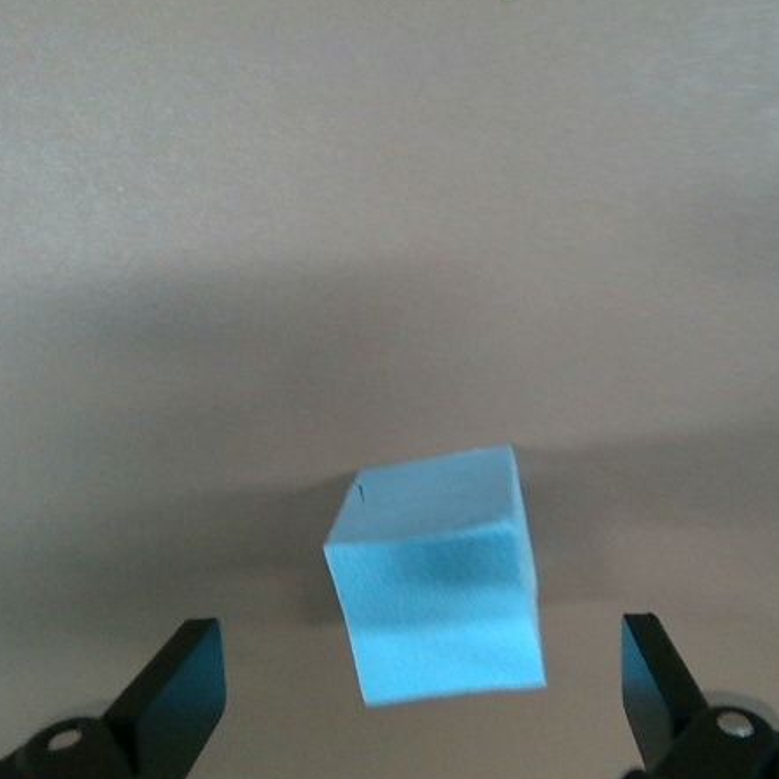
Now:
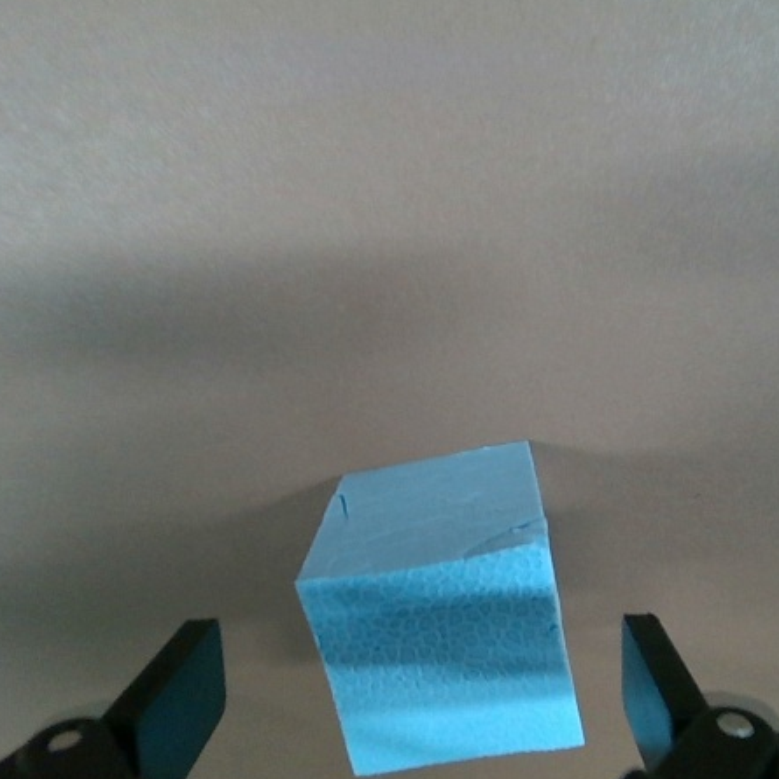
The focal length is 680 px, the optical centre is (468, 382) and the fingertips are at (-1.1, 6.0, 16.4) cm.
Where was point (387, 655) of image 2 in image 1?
[393, 606]
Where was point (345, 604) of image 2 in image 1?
[361, 565]
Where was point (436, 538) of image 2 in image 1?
[434, 517]
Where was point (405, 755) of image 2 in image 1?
[407, 690]
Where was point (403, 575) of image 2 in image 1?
[407, 544]
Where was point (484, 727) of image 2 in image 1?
[467, 668]
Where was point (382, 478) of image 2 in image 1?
[393, 472]
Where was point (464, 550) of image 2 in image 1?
[454, 527]
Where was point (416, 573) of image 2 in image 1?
[416, 543]
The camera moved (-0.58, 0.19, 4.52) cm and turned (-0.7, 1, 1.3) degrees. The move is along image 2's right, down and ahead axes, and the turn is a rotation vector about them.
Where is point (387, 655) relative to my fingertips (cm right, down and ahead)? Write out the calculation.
Same point in image 1: (393, 606)
Lens distortion: small
Corrected for the turn = (393, 606) rotated by (0.7, -1, -1.3) degrees = (386, 599)
Shift in y = 599 − 655 = -56 px
Pixels from centre = 599 − 382 = 217 px
Depth = (focal length × move down − pixels from centre × move ahead) / shift = (680 × 0.19 − 217 × 4.52) / (-56) = (129.2 − 980.84) / (-56) = -851.64 / (-56) = 15.2 cm
Right of the camera = (x − centre x) × depth / focal length = (387 − 468) × 15.2 / 680 = -1.8 cm
Down from the camera = (y − centre y) × depth / focal length = (655 − 382) × 15.2 / 680 = 6.1 cm
From the fingertips = (right, down, depth) − fingertips = (-1.8, 6.1, 15.2) − (-1.1, 6.0, 16.4) = (-0.7, 0.1, -1.2) cm
Is that point where the fingertips would close? yes
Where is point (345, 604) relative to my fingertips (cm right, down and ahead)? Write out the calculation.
Same point in image 1: (361, 565)
Lens distortion: small
Corrected for the turn = (361, 565) rotated by (0.7, -1, -1.3) degrees = (353, 559)
Shift in y = 559 − 604 = -45 px
Pixels from centre = 559 − 382 = 177 px
Depth = (focal length × move down − pixels from centre × move ahead) / shift = (680 × 0.19 − 177 × 4.52) / (-45) = (129.2 − 800.04) / (-45) = -670.84 / (-45) = 14.9 cm
Right of the camera = (x − centre x) × depth / focal length = (345 − 468) × 14.9 / 680 = -2.7 cm
Down from the camera = (y − centre y) × depth / focal length = (604 − 382) × 14.9 / 680 = 4.9 cm
From the fingertips = (right, down, depth) − fingertips = (-2.7, 4.9, 14.9) − (-1.1, 6.0, 16.4) = (-1.6, -1.1, -1.5) cm
Is that point where the fingertips would close? maybe
